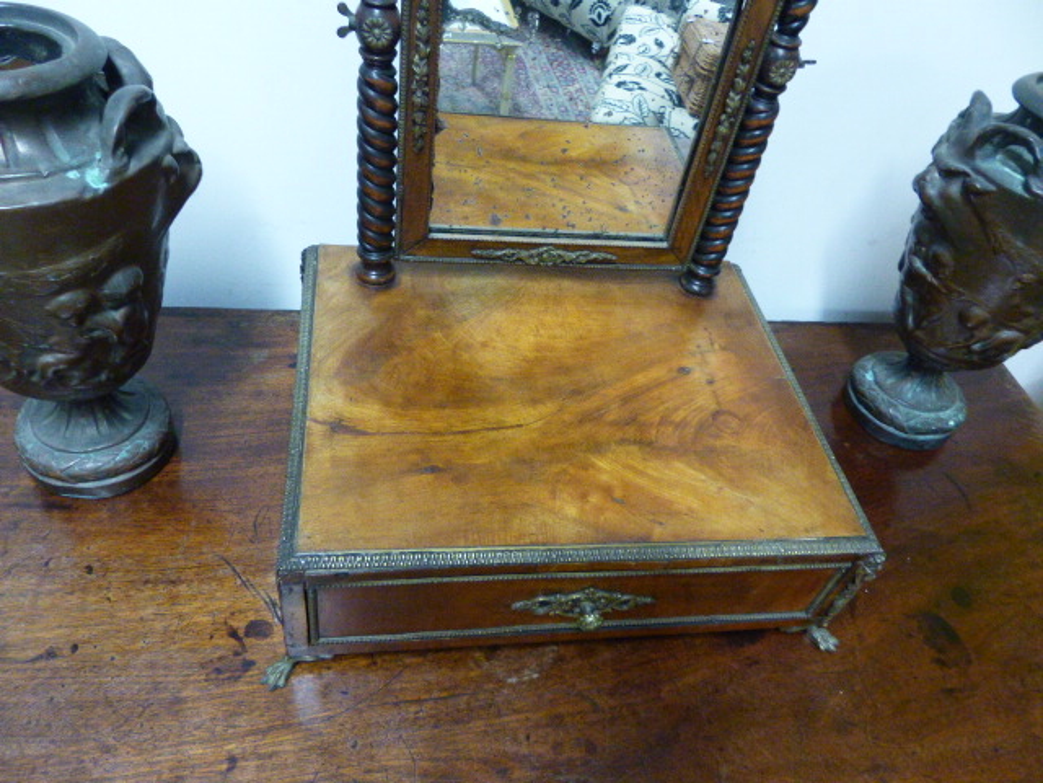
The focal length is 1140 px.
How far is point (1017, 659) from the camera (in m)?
0.81
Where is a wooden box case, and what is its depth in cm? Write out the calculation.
Pixel: (553, 464)
Edge pixels: (294, 444), (846, 488)
Size in the image = sqrt((846 - 294)^2 + (488 - 444)^2) = 554 px
Real size ≈ 36.4 cm
Depth = focal length * real size / size in the image = 1140 * 36.4 / 554 = 74.9 cm
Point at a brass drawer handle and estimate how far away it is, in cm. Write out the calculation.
Pixel: (582, 606)
Edge pixels: (510, 607), (654, 602)
Size in the image = sqrt((654 - 510)^2 + (607 - 602)^2) = 144 px
Real size ≈ 9.3 cm
Depth = focal length * real size / size in the image = 1140 * 9.3 / 144 = 73.6 cm
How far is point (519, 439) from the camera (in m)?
0.75
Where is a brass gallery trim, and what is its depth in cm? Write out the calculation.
Pixel: (574, 553)
Edge pixels: (286, 563), (877, 548)
Size in the image = sqrt((877 - 286)^2 + (563 - 548)^2) = 591 px
Real size ≈ 35.9 cm
Depth = focal length * real size / size in the image = 1140 * 35.9 / 591 = 69.2 cm
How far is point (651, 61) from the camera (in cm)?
77.9
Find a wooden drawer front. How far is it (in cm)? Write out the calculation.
Pixel: (563, 602)
Edge pixels: (313, 612), (846, 568)
Size in the image = sqrt((846 - 313)^2 + (612 - 568)^2) = 535 px
Real size ≈ 34.6 cm
Depth = focal length * real size / size in the image = 1140 * 34.6 / 535 = 73.7 cm
